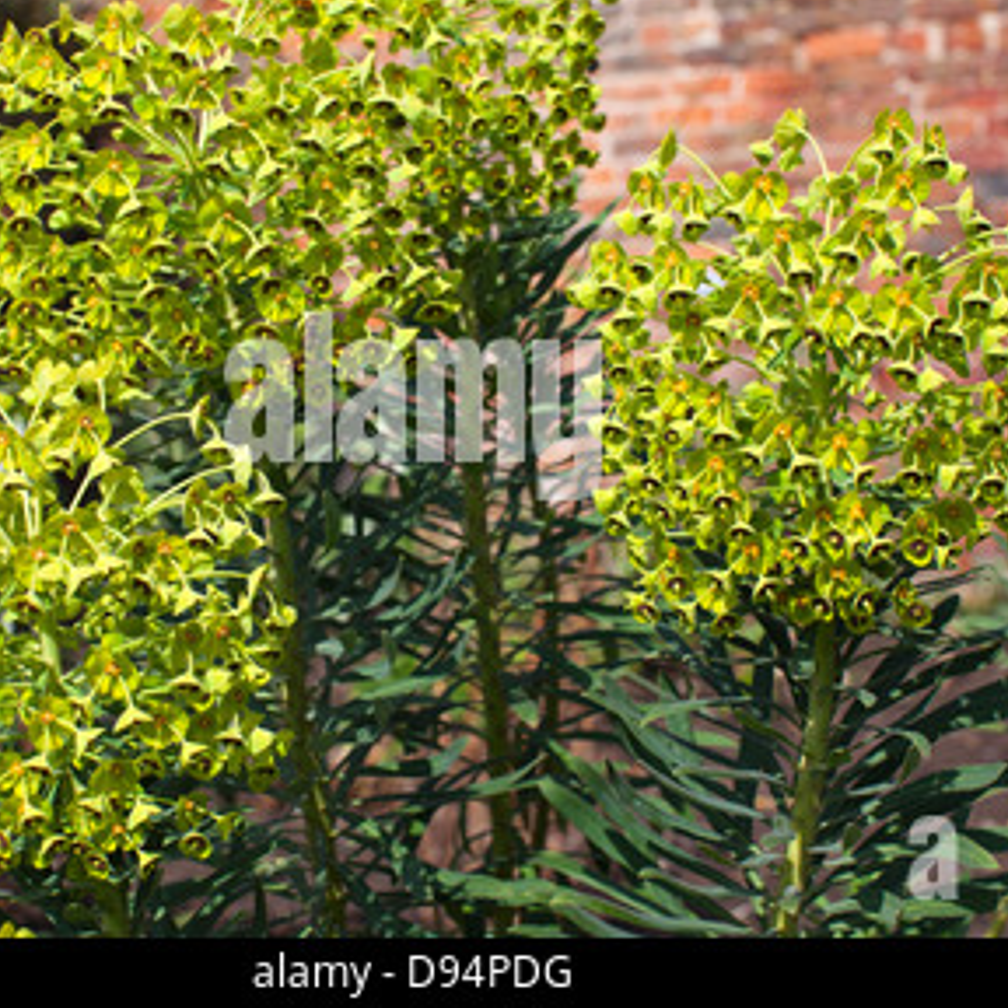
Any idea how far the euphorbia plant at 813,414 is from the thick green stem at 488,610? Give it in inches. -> about 8.0 in
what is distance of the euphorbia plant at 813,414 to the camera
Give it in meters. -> about 0.754 m
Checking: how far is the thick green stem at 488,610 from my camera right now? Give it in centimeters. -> about 91.5 cm
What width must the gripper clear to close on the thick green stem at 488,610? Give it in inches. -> about 0.3 in
